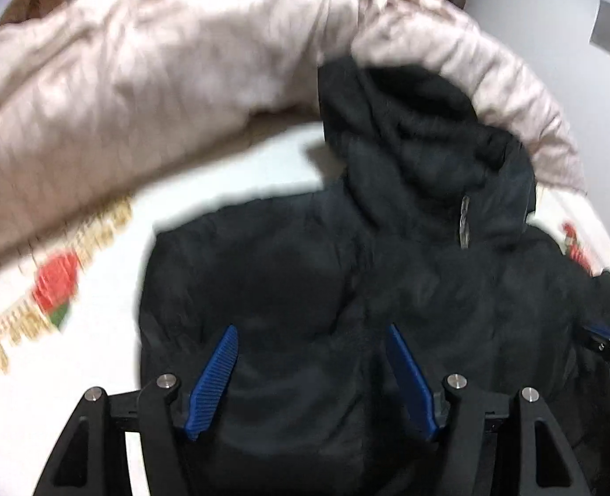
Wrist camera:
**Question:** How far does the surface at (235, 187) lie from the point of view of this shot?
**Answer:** The surface at (235, 187) sits about 26.7 centimetres away.

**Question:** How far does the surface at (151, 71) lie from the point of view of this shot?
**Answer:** The surface at (151, 71) sits about 17.2 centimetres away.

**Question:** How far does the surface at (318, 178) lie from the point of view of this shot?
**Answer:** The surface at (318, 178) sits about 29.6 centimetres away.

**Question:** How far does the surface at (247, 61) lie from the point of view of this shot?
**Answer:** The surface at (247, 61) sits about 23.3 centimetres away.

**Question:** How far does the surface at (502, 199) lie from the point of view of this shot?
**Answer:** The surface at (502, 199) sits about 23.9 centimetres away.

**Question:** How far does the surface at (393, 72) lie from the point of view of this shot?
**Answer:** The surface at (393, 72) sits about 29.2 centimetres away.

